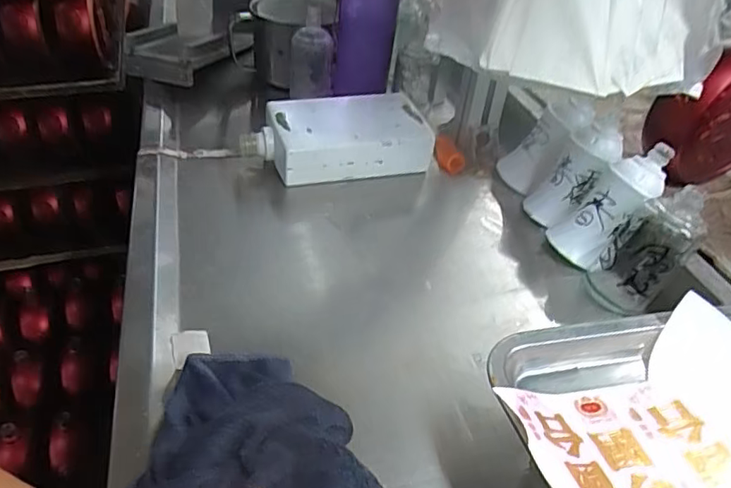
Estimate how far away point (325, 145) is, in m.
0.620
